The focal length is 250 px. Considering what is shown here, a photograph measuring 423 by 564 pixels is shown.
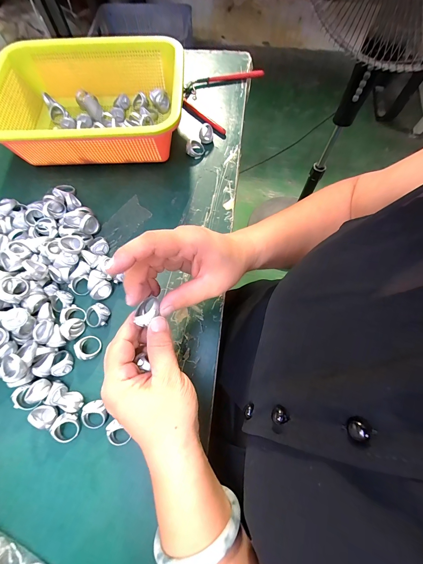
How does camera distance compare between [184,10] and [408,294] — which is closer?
[408,294]

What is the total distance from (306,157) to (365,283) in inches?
55.08

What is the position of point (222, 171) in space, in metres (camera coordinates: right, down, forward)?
(0.016, -0.166, 0.373)

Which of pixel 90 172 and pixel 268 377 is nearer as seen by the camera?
pixel 268 377

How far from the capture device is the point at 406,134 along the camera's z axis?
142.6cm

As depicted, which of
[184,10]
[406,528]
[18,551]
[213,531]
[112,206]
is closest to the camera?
[406,528]

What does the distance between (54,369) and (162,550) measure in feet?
0.613

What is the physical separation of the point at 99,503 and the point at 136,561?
56 mm

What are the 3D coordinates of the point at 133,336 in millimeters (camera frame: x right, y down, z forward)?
(-68, 48, 219)

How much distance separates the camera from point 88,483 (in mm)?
242

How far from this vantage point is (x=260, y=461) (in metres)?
0.166

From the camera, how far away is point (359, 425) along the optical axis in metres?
0.123

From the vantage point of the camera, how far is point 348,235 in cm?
19.5

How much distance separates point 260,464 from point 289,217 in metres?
0.242

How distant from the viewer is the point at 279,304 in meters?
0.217

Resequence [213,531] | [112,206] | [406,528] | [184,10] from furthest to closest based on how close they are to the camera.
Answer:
[184,10] > [112,206] > [213,531] > [406,528]

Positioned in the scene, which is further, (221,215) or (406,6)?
(406,6)

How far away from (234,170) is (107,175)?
0.192m

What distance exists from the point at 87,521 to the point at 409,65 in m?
0.791

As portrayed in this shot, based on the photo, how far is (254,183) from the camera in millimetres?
1283

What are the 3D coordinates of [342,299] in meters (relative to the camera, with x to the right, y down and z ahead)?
(0.089, 0.012, 0.169)

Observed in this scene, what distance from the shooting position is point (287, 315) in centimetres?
20.2

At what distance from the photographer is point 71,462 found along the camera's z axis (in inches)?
9.73
